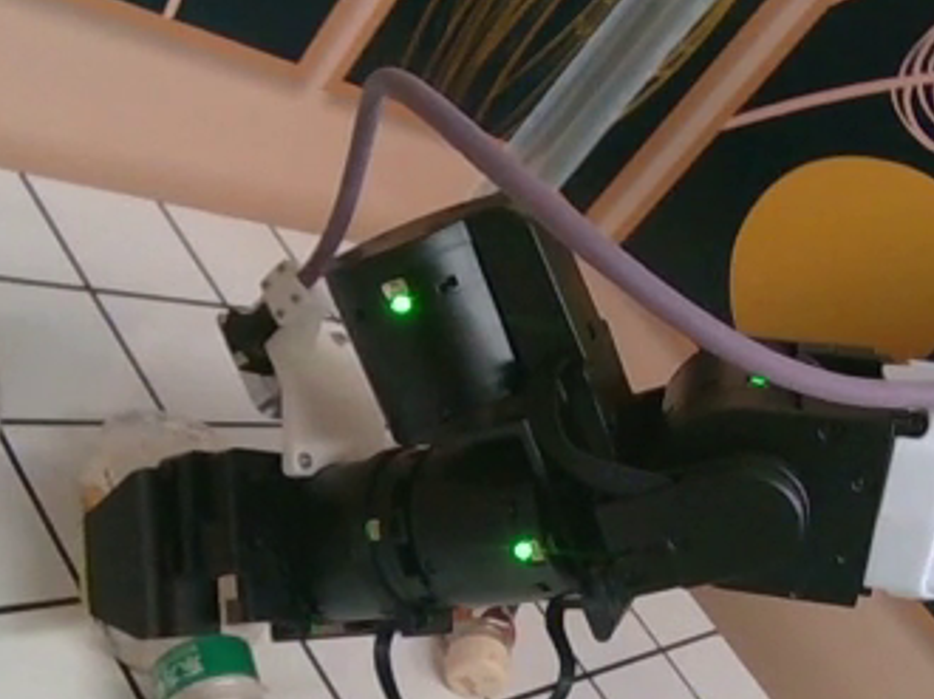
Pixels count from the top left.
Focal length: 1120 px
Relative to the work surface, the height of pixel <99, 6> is 104 mm.
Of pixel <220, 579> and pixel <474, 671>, pixel <474, 671> is lower.
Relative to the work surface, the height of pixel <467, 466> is 187 mm.
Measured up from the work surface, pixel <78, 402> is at 0 mm.
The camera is 339 mm above the work surface.
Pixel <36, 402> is 0 mm above the work surface.
